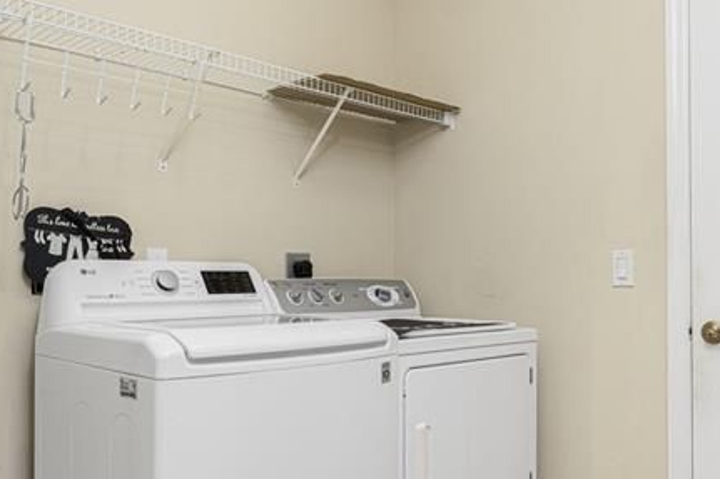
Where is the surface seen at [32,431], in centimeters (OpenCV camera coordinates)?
(-89, 53, 199)

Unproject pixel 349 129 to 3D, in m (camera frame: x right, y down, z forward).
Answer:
(-0.03, -0.43, 2.88)

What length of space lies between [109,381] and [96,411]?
0.33ft

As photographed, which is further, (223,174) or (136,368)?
(223,174)

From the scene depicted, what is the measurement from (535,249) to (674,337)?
1.89ft

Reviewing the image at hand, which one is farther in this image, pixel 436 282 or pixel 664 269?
pixel 436 282

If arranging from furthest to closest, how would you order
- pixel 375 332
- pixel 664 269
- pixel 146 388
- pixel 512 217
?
pixel 512 217
pixel 664 269
pixel 375 332
pixel 146 388

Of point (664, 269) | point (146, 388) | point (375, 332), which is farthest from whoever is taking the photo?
point (664, 269)

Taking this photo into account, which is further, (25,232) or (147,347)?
(25,232)

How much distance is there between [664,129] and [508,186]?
0.59 metres

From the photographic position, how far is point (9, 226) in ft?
6.54

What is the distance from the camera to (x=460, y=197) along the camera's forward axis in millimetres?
2795

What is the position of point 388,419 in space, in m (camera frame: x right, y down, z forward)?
(0.08, 0.47, 1.83)

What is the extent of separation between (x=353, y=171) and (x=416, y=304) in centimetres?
59

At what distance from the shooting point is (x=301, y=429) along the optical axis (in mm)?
1613

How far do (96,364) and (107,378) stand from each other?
7 centimetres

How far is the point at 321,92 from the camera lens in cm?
254

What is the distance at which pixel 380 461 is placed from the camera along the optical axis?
1.80m

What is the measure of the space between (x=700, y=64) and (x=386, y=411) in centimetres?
138

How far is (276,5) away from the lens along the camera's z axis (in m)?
2.64

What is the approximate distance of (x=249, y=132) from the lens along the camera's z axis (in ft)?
8.41

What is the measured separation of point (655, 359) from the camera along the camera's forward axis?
2207 mm

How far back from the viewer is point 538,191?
2.54m
